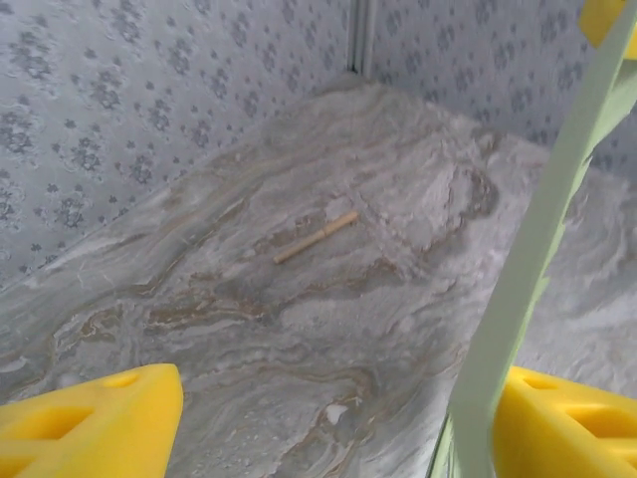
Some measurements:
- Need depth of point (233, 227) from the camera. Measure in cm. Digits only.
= 56.2
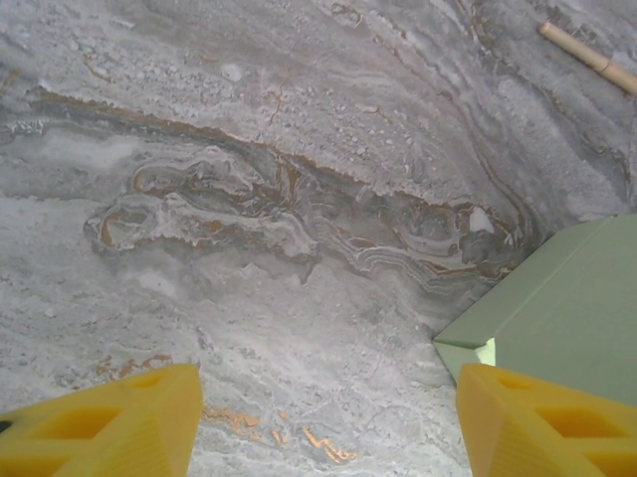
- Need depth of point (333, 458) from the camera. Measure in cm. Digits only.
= 18.6
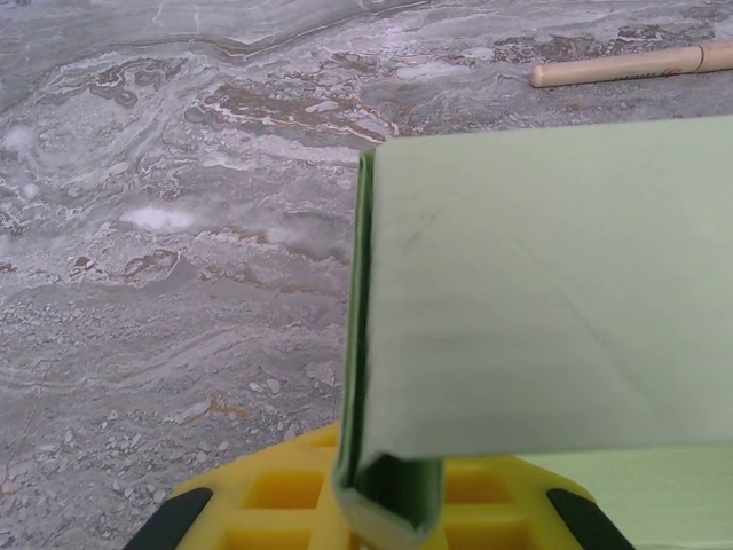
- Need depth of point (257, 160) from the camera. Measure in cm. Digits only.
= 20.8
